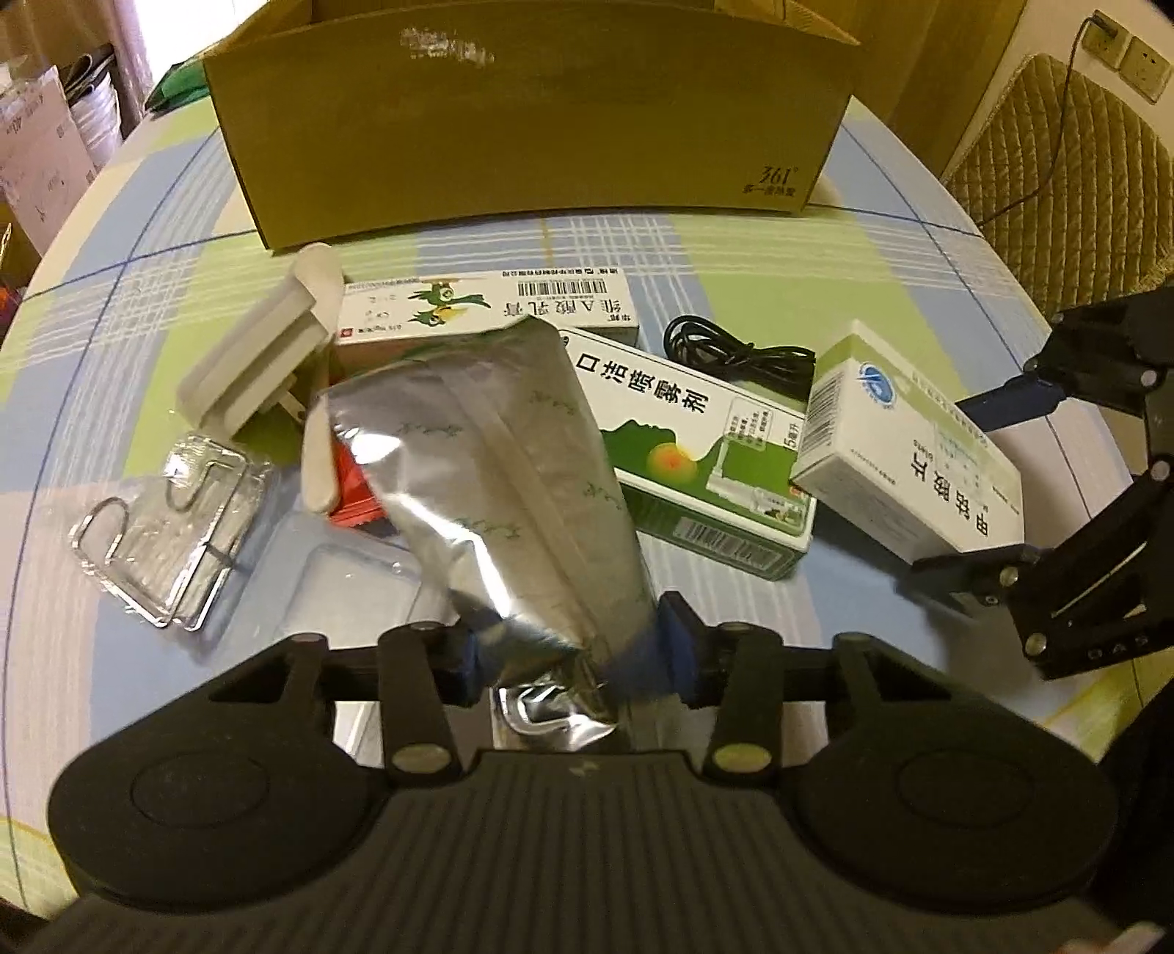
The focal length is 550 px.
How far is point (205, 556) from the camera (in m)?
0.157
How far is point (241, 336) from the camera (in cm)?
15.8
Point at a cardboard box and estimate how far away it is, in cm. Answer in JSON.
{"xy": [360, 114], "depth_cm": 19.9}
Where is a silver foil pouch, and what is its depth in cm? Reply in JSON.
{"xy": [475, 442], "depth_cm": 12.4}
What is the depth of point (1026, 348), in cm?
28.6
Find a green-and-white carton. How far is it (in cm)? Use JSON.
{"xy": [703, 455], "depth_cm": 18.1}
